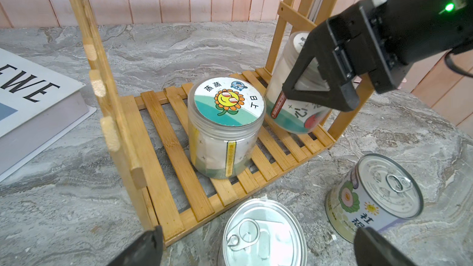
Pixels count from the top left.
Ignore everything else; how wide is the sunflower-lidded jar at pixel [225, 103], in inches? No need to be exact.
3 in.
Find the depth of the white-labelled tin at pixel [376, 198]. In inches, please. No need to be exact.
8 in.
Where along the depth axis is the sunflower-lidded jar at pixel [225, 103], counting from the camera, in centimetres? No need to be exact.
21 cm.
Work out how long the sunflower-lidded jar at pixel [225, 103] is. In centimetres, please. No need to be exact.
11 cm.
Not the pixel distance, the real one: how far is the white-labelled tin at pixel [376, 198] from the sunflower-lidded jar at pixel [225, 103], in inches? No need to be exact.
7 in.
